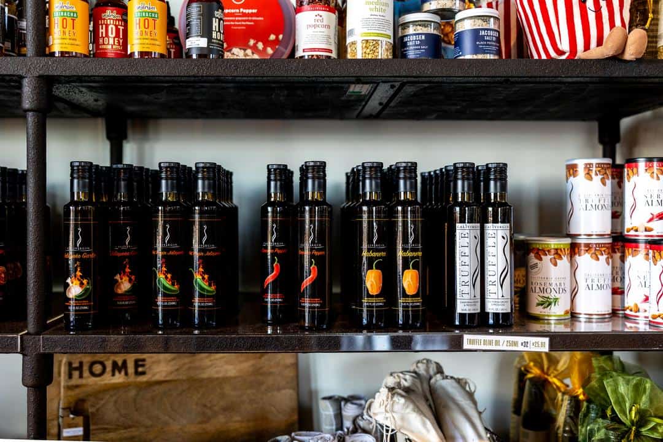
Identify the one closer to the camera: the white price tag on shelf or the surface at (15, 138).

The white price tag on shelf

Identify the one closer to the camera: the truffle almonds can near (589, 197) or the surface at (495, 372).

The truffle almonds can near (589, 197)

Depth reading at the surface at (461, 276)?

Roughly 4.0 ft

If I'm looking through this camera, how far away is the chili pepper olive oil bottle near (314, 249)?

Roughly 3.9 ft

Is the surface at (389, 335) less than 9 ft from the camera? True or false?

True

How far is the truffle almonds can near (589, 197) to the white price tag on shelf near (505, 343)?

Roughly 0.9 ft

